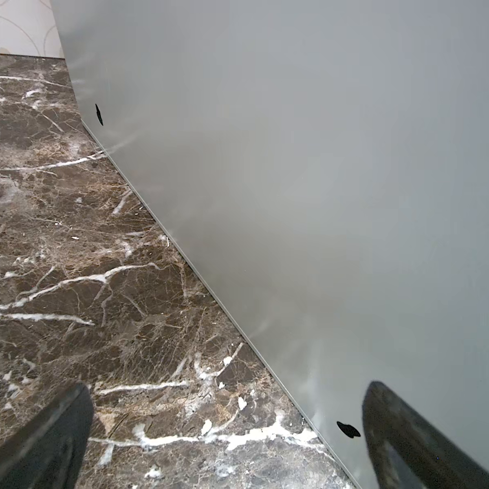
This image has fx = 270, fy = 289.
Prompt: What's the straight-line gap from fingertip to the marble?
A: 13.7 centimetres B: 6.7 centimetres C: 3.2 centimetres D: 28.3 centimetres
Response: D

